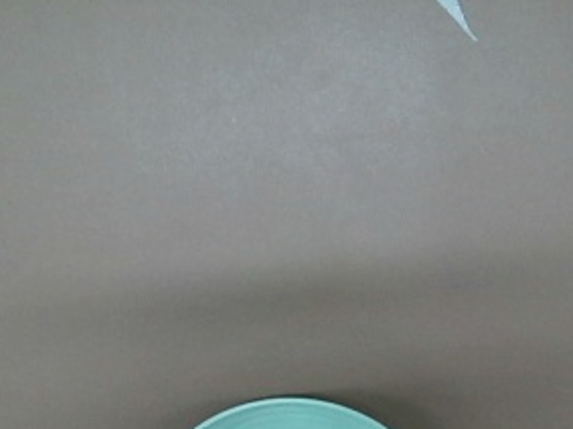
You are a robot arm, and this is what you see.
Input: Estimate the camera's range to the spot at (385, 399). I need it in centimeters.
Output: 48.6 centimeters, roughly.
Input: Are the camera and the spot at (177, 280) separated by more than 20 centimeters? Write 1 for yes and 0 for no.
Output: 1
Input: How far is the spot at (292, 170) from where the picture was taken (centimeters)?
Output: That's 48.2 centimeters.
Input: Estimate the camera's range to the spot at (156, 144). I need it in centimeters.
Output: Depth: 48.5 centimeters.
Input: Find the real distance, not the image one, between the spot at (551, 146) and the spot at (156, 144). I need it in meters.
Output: About 0.237 meters, straight-line.
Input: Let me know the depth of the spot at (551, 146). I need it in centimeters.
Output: I'd estimate 47.4 centimeters.
